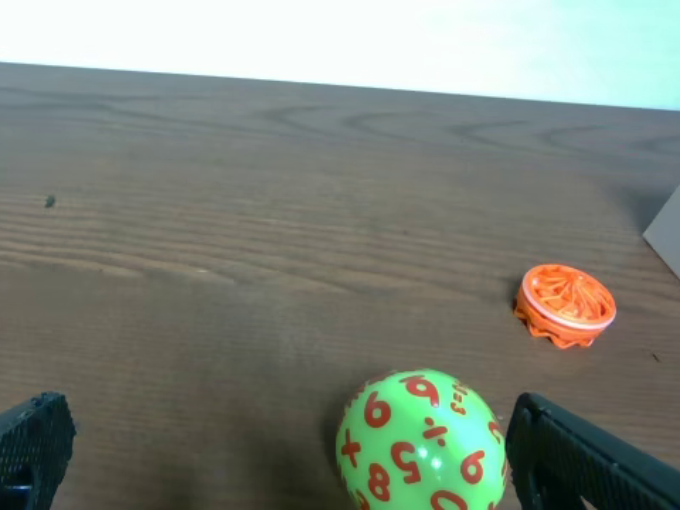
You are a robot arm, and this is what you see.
If the ball at (421, 442) were moved slightly rightward in the frame, would it get farther from the disc at (565, 301) in the image?
=> no
For 'the gripper does not have the disc at (565, 301) on its ___ side' to be inaccurate in the camera view, which word goes in the blank, left or right?
=> right
From the camera's view, to sweep the ball at (421, 442) away from the gripper, do you sweep to the left?
=> no
